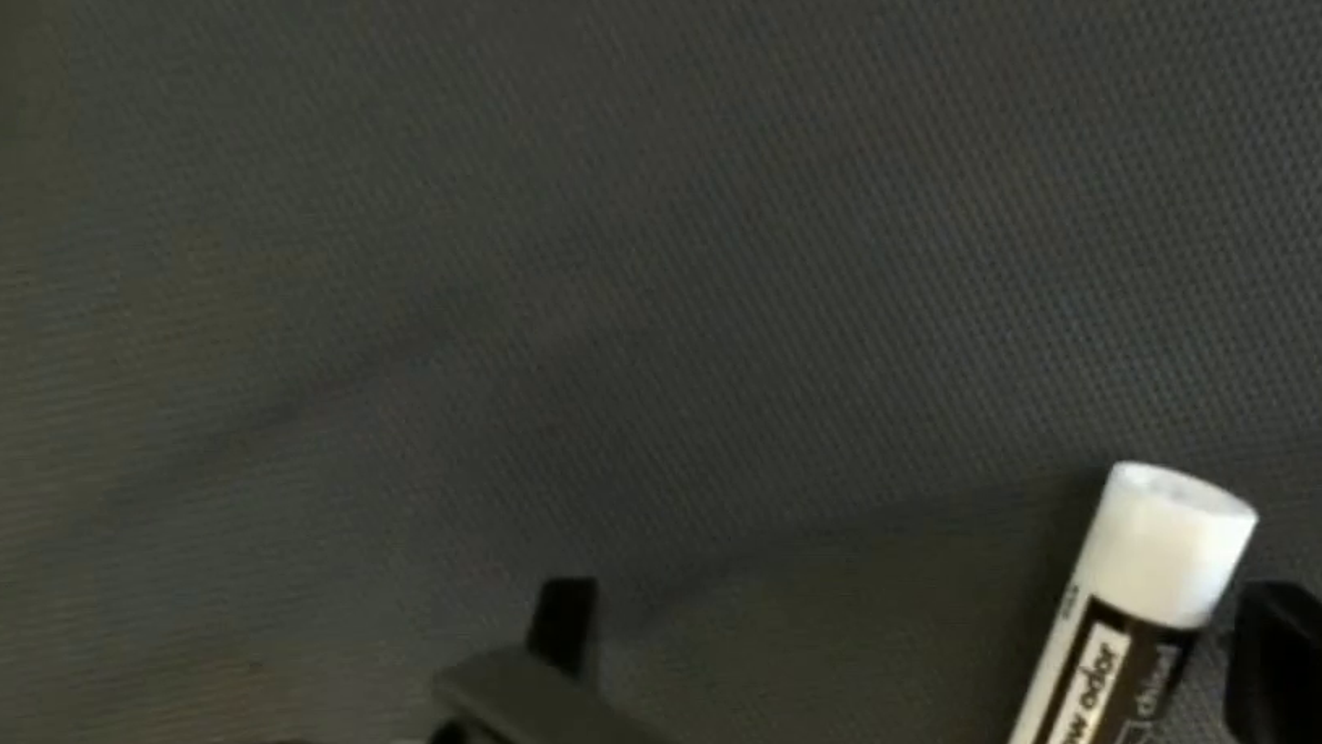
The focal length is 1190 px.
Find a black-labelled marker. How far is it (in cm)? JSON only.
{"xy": [1108, 697], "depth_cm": 16.3}
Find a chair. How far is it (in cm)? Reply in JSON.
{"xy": [626, 188], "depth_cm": 15.5}
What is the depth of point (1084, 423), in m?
0.16
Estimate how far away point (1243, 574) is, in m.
0.17
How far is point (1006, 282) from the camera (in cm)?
15.7
